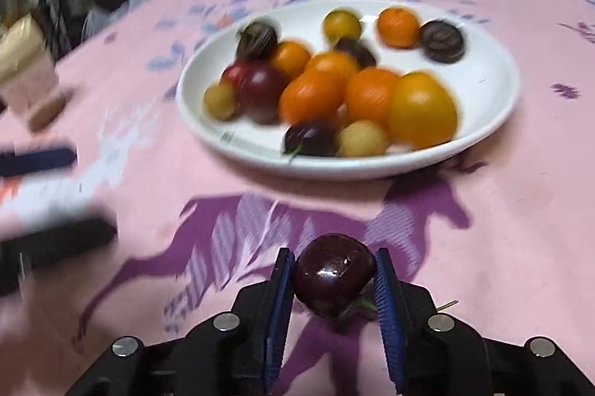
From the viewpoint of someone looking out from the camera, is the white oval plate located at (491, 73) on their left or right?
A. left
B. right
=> B
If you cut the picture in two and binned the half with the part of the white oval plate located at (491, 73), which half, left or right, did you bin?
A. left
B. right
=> B
